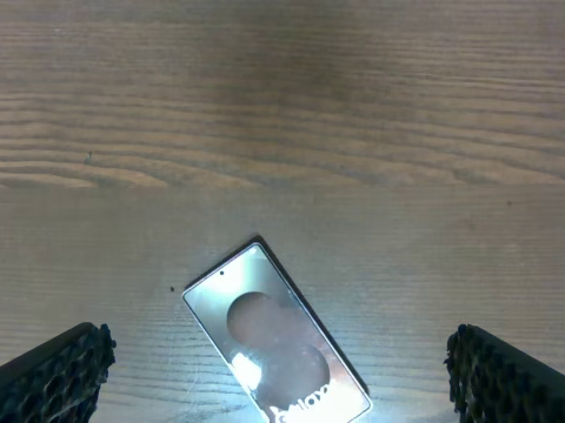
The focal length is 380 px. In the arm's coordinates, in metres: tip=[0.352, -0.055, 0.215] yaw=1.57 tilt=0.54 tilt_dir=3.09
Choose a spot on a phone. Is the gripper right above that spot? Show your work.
Phone: pixel (290, 368)
Spot straight below the gripper: (270, 275)
Error right in the image ~ 0.017 m
Error up in the image ~ -0.074 m
Image right, in the arm's axes = (cos(yaw), sin(yaw)) = (cos(1.57), sin(1.57)) = (0.001, 1.000)
Image up, in the arm's axes = (-sin(yaw), cos(yaw)) = (-1.000, 0.001)
Move = error right * image right + error up * image up = 0.017 * (0.001, 1.000) + (-0.074) * (-1.000, 0.001) = (0.074, 0.017) m
Target = tip + move = (0.352, -0.055) + (0.074, 0.017) = (0.426, -0.038) m
Distance to move = sqrt(0.074**2 + 0.017**2) = 0.076 m
Lined up (within 0.02 m)? 0.076 >= 0.02, so no
